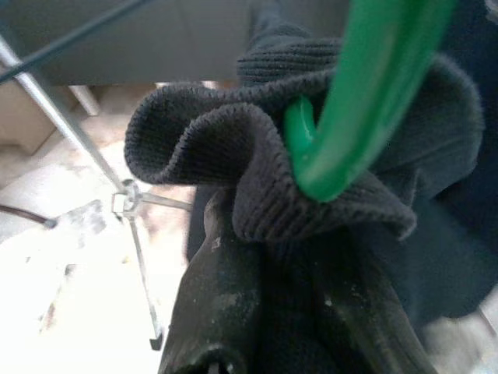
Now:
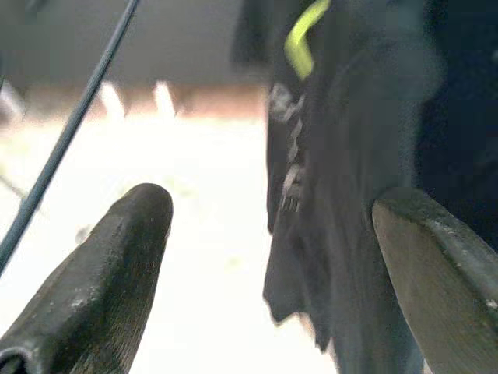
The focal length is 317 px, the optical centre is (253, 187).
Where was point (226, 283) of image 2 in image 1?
hidden
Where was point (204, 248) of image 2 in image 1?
hidden
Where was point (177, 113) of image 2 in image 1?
hidden
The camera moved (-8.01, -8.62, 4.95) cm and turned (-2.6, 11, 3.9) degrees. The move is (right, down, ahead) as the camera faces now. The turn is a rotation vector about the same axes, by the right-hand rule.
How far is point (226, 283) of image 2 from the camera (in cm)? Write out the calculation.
In image 1: hidden, so can't triangulate
Estimated depth ~ 76.4 cm
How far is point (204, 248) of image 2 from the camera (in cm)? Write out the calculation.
In image 1: hidden, so can't triangulate
Estimated depth ~ 81.8 cm
